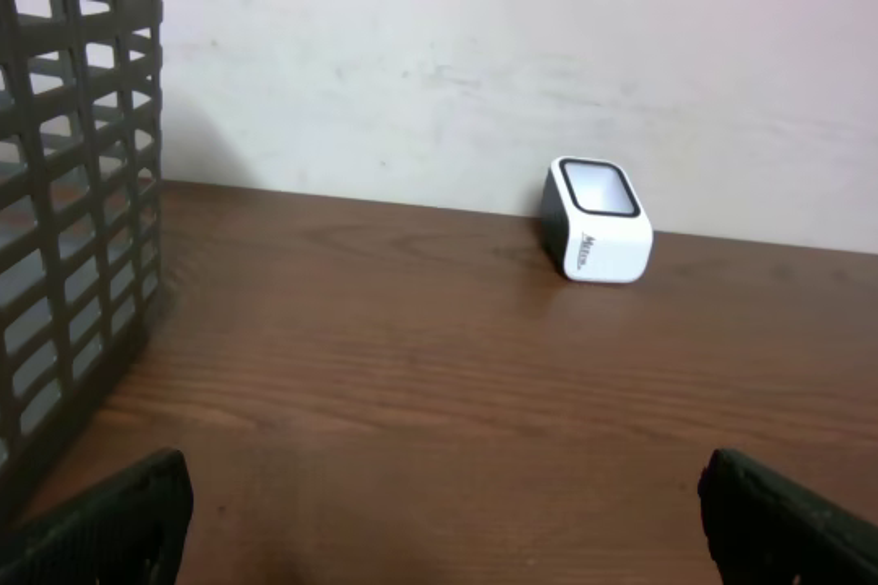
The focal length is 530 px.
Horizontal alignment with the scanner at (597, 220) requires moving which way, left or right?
Right.
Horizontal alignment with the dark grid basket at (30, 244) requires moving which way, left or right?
Left.
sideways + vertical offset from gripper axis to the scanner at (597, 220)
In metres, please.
Right 0.143m, down 0.080m.
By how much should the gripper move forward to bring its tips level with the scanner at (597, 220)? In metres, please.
About 0.392m.
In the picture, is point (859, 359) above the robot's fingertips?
Yes.
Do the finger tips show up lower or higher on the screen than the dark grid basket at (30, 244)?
Lower.
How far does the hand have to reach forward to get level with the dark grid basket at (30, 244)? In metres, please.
About 0.113m.
